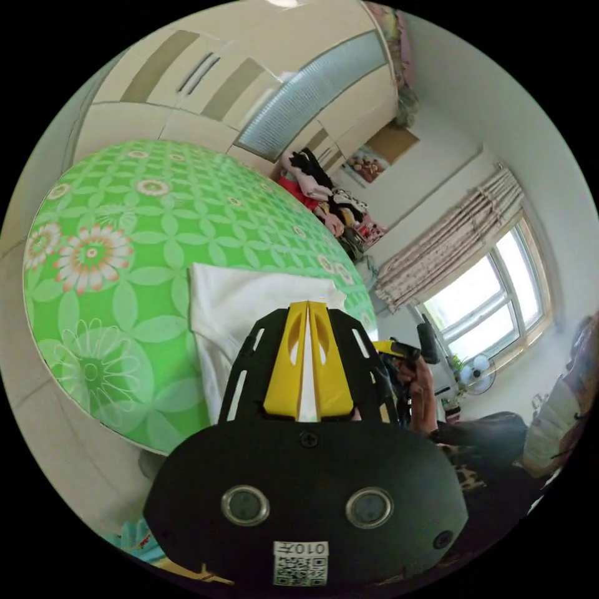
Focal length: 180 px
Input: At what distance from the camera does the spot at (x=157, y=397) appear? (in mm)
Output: 127 millimeters.
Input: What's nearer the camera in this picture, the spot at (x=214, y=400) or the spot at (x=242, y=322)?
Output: The spot at (x=214, y=400).
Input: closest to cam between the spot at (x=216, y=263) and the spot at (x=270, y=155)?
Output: The spot at (x=216, y=263).
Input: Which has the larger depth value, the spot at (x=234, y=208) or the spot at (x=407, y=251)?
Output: The spot at (x=407, y=251).
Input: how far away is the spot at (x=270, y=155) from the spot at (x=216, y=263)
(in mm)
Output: 1355 millimeters.
